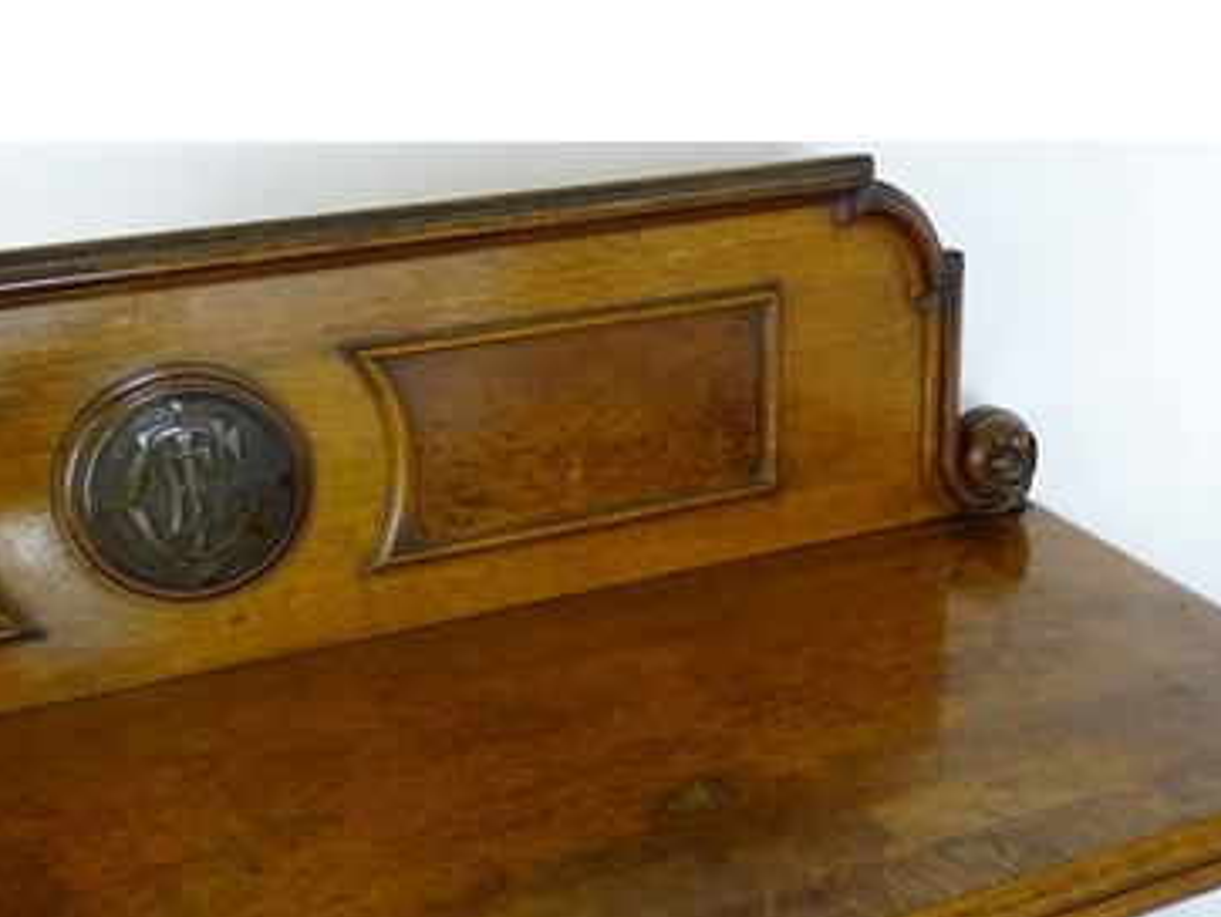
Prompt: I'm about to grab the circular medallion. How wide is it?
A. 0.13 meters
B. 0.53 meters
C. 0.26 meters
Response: A

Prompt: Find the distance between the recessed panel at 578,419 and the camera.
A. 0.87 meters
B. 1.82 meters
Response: B

